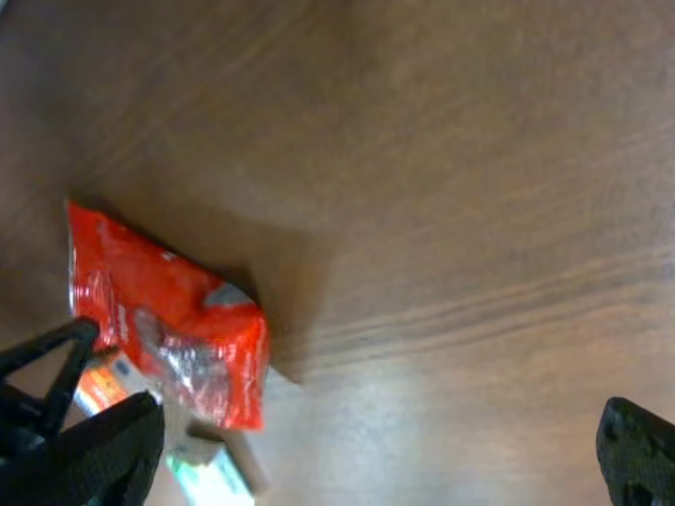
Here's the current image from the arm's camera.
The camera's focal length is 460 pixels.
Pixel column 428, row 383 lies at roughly 26.4 cm from the camera.
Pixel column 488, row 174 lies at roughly 19.2 cm from the camera.
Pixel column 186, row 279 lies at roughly 29.3 cm from the camera.
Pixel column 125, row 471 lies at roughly 8.6 cm from the camera.
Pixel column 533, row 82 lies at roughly 16.8 cm from the camera.
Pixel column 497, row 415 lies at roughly 25.4 cm from the camera.
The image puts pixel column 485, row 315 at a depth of 22.6 cm.
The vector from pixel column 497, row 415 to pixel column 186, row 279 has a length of 20.4 cm.
